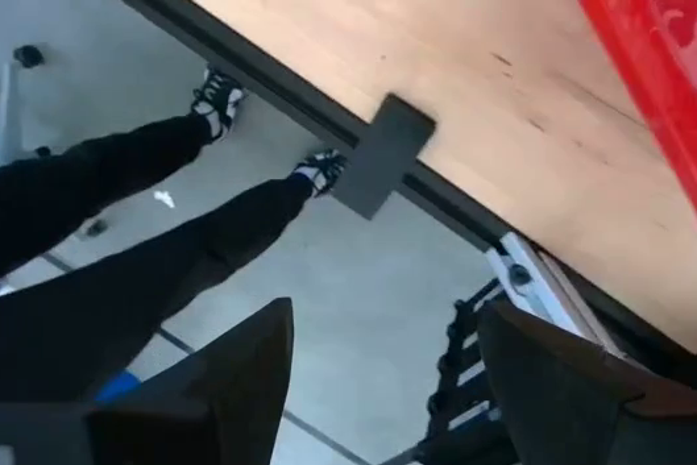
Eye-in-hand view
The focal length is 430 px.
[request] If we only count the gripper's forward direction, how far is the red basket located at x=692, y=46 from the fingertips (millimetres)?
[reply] 56 millimeters.
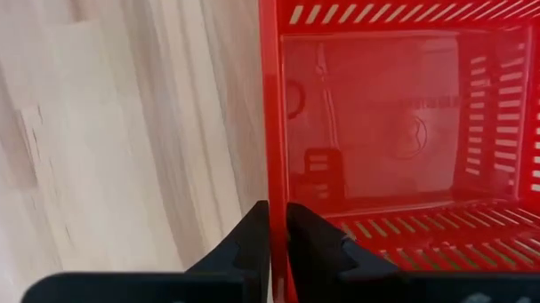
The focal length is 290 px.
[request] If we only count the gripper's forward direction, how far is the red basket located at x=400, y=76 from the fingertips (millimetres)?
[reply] 148 millimeters.
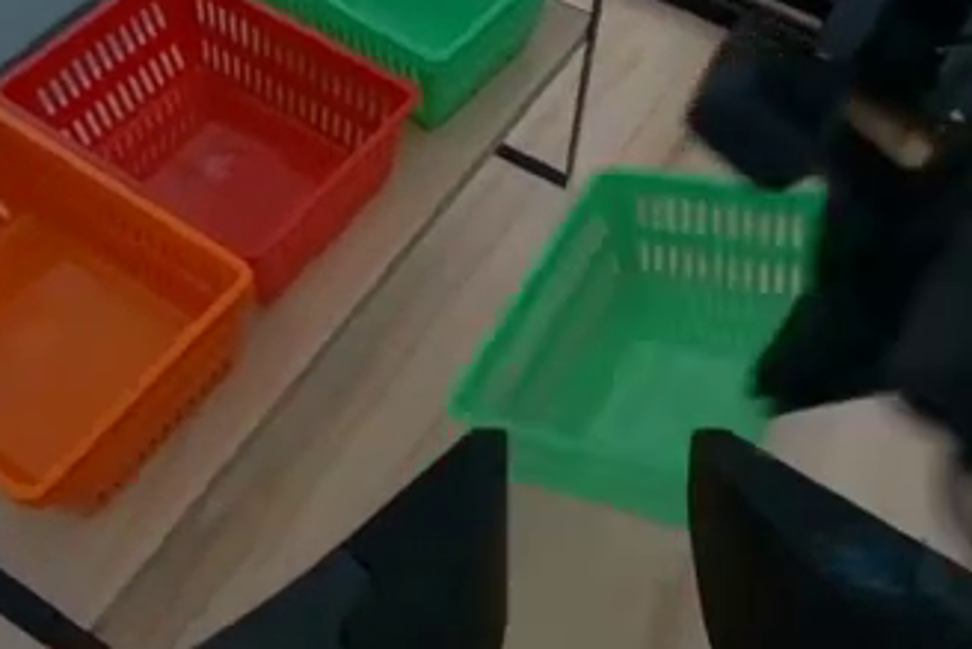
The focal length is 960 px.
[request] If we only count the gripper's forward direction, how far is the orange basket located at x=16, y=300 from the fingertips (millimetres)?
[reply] 286 millimeters.
